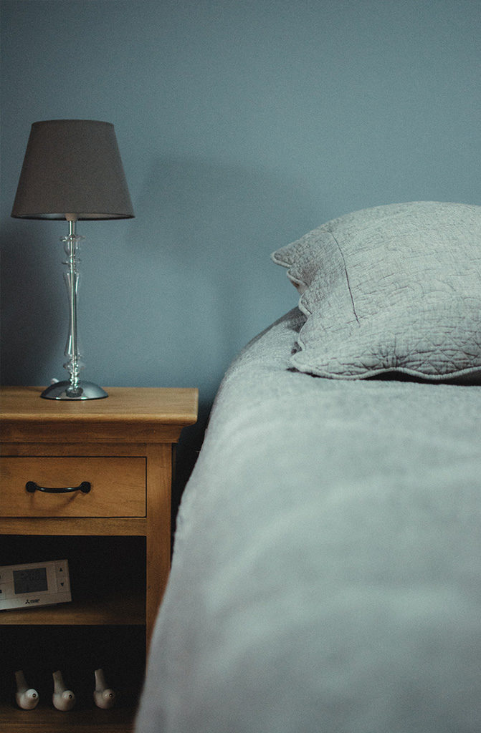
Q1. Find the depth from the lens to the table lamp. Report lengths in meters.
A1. ~1.48 m

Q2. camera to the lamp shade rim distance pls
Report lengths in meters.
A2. ~1.62 m

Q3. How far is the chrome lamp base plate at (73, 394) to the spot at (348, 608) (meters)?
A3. ~0.83 m

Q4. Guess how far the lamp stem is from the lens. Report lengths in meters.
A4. ~1.60 m

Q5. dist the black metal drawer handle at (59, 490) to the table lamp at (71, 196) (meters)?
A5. ~0.47 m

